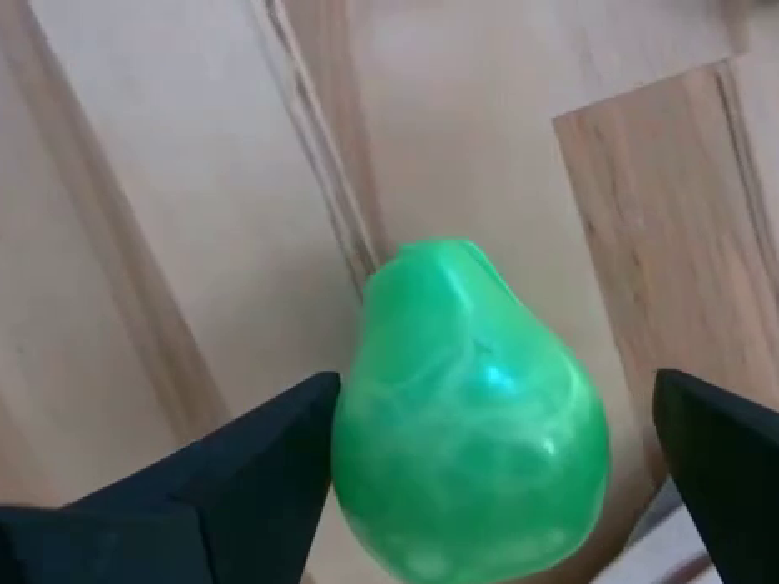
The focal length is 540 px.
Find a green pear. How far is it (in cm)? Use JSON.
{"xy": [468, 435], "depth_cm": 8.0}
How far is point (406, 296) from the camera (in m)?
0.094
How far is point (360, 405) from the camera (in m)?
0.088
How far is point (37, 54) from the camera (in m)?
0.104
